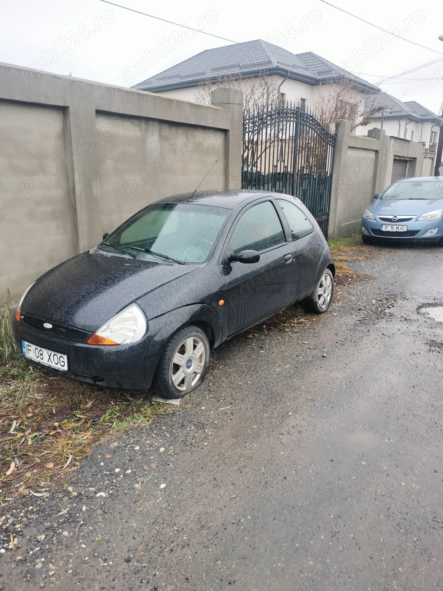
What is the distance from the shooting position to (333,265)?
6023 mm

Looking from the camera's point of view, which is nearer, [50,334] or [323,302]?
[50,334]

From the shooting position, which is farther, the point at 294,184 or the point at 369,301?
the point at 294,184

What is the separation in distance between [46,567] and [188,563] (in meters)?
0.70

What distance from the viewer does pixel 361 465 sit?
294 cm

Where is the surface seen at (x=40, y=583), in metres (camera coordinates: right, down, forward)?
(-0.86, 1.36, 2.09)

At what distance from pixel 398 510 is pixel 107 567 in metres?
1.64

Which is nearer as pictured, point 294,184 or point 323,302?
point 323,302

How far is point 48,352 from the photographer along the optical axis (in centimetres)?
343

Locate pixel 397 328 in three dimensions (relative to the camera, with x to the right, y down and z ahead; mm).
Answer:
(2185, 404, 5480)

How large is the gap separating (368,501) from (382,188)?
13.5 meters

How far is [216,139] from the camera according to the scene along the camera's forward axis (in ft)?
24.7

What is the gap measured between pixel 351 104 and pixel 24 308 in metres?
22.5

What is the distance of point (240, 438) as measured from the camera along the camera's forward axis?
127 inches

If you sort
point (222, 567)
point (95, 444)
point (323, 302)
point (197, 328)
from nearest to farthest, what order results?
point (222, 567)
point (95, 444)
point (197, 328)
point (323, 302)

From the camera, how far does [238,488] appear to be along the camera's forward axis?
2.73 m

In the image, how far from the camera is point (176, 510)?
2553 mm

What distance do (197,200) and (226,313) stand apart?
1.39 m

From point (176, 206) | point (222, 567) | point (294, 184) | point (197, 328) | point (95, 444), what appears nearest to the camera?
point (222, 567)

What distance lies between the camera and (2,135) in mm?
4652

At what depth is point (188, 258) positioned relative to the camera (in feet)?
13.1

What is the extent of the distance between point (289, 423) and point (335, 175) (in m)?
9.22

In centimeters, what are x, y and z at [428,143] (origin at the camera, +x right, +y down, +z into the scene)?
(2046, -1503, 4362)
